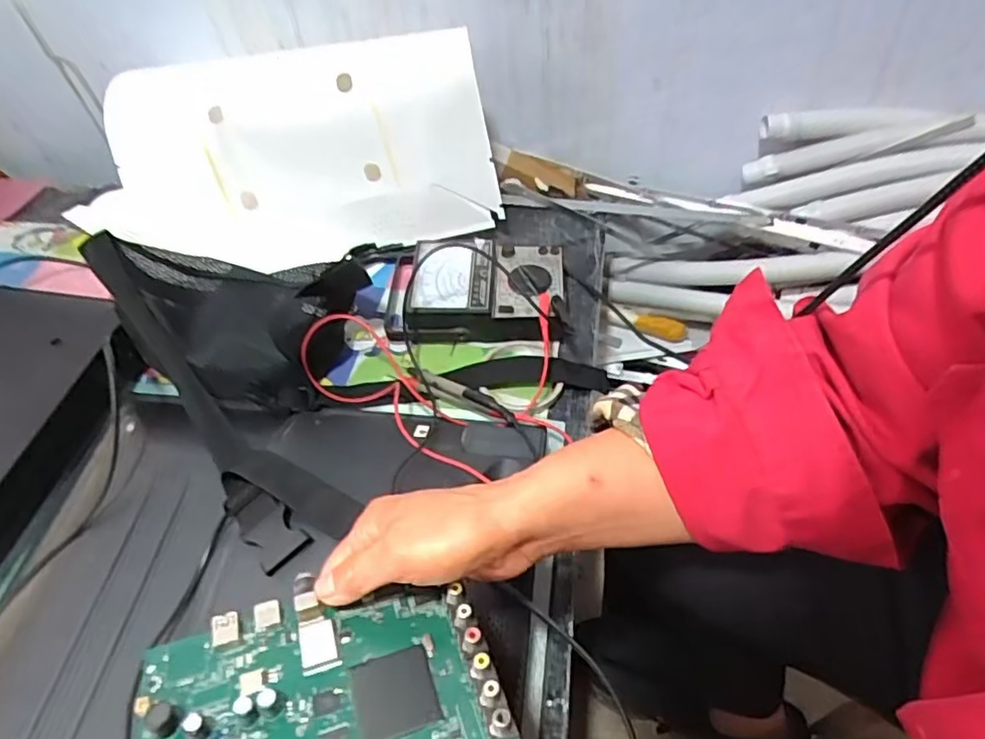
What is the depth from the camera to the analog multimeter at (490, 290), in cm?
66.2
